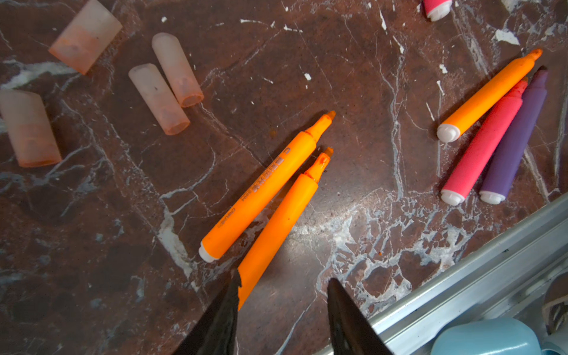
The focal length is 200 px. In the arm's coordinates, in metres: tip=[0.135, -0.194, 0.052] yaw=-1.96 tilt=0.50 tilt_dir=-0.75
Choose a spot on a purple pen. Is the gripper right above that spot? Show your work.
Purple pen: at (516, 142)
Spot straight below the gripper: (270, 260)
Error right in the image ≈ 0.204 m
Error up in the image ≈ 0.077 m
Image right, in the arm's axes = (cos(yaw), sin(yaw)) = (cos(-1.96), sin(-1.96)) = (-0.379, -0.925)
Image up, in the arm's axes = (-sin(yaw), cos(yaw)) = (0.925, -0.379)
Move = error right × image right + error up × image up = 0.204 × (-0.379, -0.925) + 0.077 × (0.925, -0.379) = (-0.006, -0.218) m
Target = tip + move = (0.135, -0.194) + (-0.006, -0.218) = (0.129, -0.412) m
Distance to move = √((-0.006)² + (-0.218)²) = 0.218 m
Lined up (within 0.02 m)? 0.218 ≥ 0.02, so no
